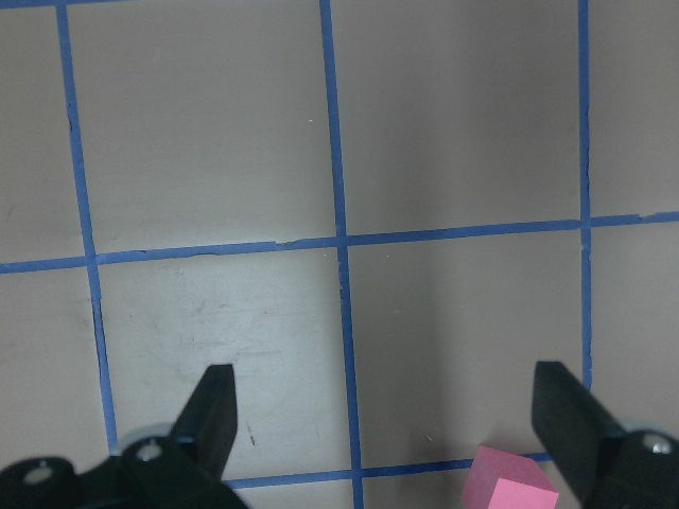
**Question:** how far to strafe and how far to raise or lower to aim at the pink cube seen at column 503, row 481
(in cm) Answer in JSON. Count right and down as positive.
**Answer:** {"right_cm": 12.1, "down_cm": 22.1}

**Question:** What's the distance from my viewpoint to the pink cube seen at column 503, row 481, in cm? Answer in JSON.
**Answer:** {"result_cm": 44.3}

